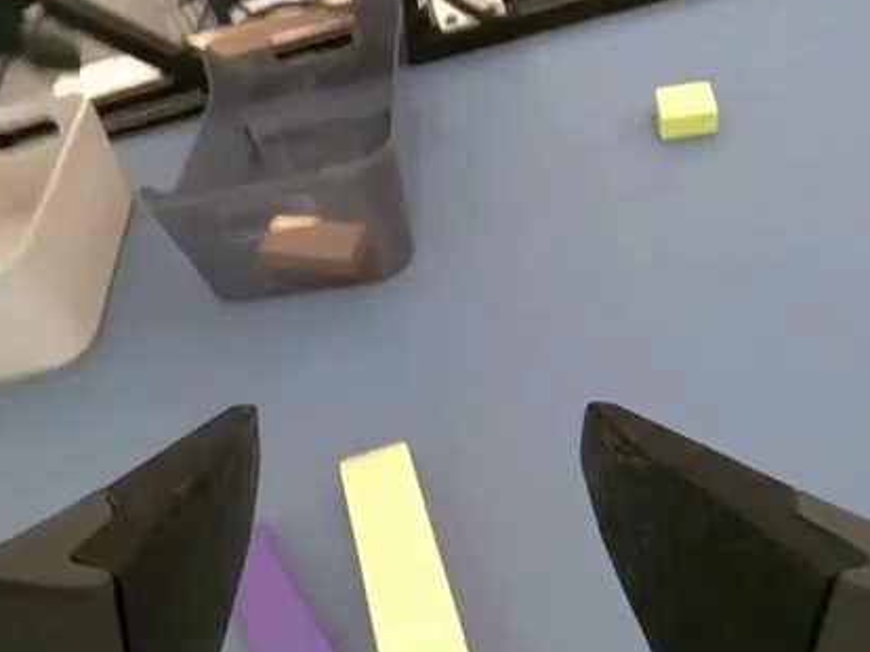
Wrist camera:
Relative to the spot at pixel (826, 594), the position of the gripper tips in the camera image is higher.
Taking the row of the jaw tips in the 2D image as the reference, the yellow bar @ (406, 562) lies below it.
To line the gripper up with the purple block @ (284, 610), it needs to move 3.5 cm to the left.
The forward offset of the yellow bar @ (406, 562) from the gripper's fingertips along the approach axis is 10.0 cm.
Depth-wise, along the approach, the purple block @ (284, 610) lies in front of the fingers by 9.7 cm.
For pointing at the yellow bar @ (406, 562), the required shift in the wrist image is down.
